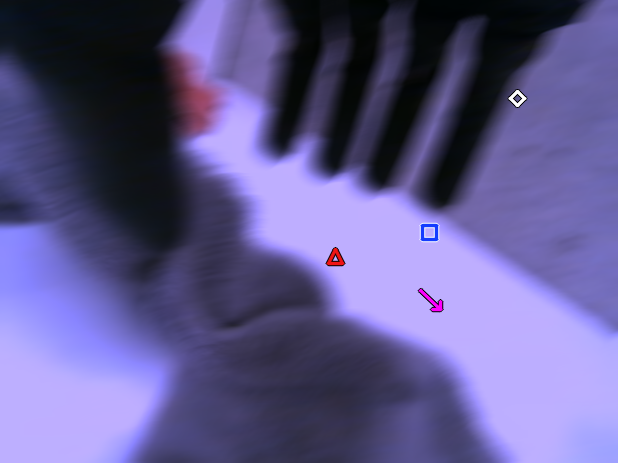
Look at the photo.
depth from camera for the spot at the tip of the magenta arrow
37.3 centimetres
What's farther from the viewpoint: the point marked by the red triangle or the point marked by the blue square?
the point marked by the blue square
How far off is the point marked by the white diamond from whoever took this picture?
53.3 centimetres
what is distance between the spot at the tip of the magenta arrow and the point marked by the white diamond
34.5 centimetres
